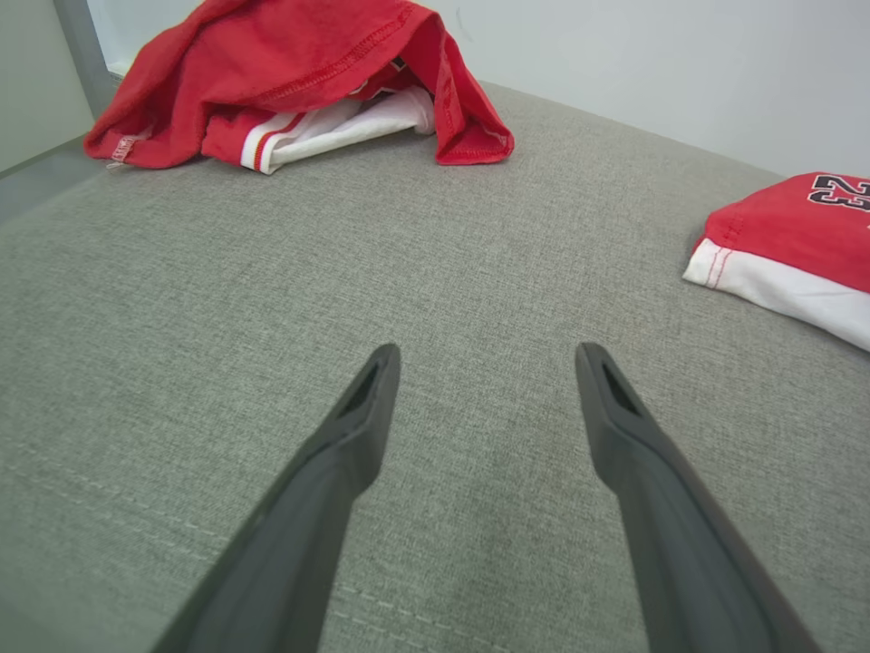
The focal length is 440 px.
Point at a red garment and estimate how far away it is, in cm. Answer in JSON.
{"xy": [270, 57], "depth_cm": 22.4}
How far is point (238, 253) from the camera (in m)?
0.19
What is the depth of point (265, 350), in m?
0.17
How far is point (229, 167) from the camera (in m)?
0.24
